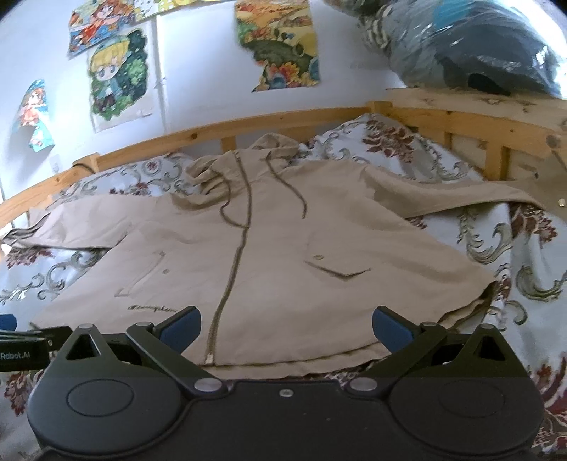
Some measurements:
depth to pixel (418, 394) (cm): 5
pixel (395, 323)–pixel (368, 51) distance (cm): 102
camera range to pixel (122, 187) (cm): 61
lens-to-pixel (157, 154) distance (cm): 76
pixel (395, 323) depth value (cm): 10
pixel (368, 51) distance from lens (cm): 75
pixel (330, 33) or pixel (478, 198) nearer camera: pixel (478, 198)
